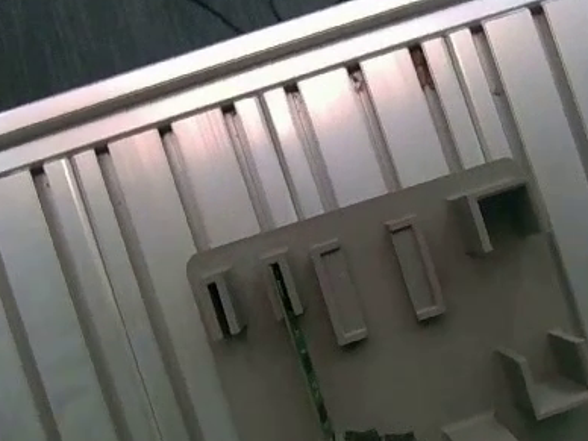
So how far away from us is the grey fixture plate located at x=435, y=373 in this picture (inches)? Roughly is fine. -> 14 in
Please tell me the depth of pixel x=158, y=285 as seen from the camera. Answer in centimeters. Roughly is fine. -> 36 cm
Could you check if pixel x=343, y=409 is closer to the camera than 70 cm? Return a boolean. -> True
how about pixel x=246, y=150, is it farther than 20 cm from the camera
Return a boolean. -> True
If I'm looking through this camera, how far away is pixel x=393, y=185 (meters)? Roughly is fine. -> 0.36 m
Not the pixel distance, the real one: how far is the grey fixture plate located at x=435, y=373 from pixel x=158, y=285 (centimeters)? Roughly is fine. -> 17 cm
